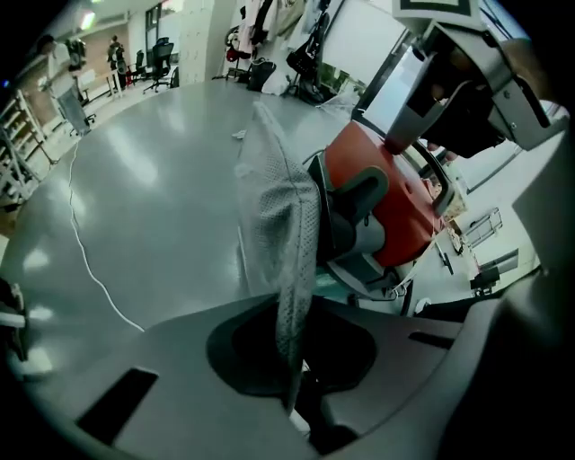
**Estimate, in the real 3D scene, the distance from the point at (190,244) to the point at (167,286). [cm]**
16.2

**Estimate the distance from the camera to the point at (161,260). [cm]**
36.5

**How far from the point at (204,164) is the point at (193,163), in cm?**
5.9

**In this picture, how far from the camera is the point at (167,286), in cm?**
34.3

**What's farther from the viewpoint: the point at (183,260) or the point at (182,310)?**
point at (183,260)

**Find the distance between the point at (204,164) and the camera. [cm]**
57.4

**closer one? the point at (190,244) / the point at (193,163)**
point at (190,244)

**How far is the point at (182,310) located from the point at (161,260), in cm?**
18.5

